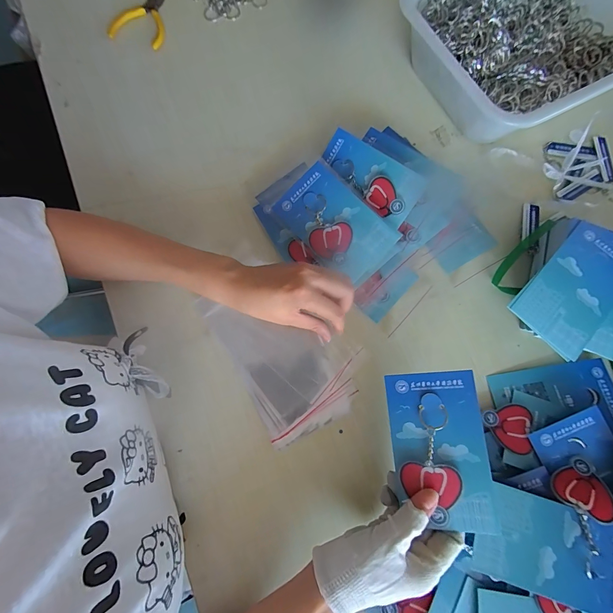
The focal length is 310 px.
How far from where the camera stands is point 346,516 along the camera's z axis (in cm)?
31.6

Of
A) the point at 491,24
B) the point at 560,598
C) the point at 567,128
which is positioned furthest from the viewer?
the point at 567,128

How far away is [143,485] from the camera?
0.818ft

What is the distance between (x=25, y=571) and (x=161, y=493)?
0.11 m

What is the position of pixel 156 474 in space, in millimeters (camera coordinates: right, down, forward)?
(-130, 145, 272)

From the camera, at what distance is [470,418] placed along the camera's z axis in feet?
0.93

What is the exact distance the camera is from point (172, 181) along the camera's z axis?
42.2 cm

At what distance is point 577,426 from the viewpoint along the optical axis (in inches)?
13.08

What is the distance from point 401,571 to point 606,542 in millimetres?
205

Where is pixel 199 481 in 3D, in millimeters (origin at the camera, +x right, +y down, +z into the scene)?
(-113, 186, 334)

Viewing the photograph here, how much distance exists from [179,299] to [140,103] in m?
0.38

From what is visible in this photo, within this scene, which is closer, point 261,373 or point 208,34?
point 261,373

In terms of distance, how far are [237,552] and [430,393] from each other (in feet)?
0.81

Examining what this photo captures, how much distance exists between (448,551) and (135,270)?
1.278 feet

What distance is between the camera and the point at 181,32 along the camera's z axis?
47.2 centimetres

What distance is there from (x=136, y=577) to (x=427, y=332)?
343 mm

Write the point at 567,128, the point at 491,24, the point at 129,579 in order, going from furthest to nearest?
the point at 567,128
the point at 491,24
the point at 129,579

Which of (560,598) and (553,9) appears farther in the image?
(553,9)

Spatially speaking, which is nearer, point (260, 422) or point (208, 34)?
point (260, 422)

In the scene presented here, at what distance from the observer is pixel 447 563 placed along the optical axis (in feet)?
0.86

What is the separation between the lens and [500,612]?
290mm

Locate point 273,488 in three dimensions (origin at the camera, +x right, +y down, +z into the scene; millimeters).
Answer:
(-34, 190, 329)

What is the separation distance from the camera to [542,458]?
32.9 cm
